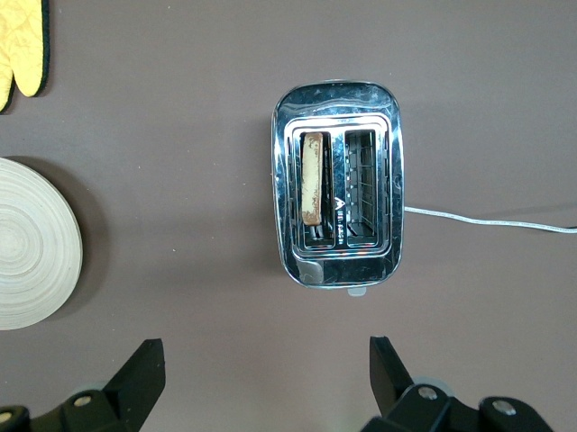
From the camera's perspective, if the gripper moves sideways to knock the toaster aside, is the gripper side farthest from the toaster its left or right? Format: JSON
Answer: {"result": "left"}
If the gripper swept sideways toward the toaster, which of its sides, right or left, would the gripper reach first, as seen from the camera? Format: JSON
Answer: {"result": "left"}
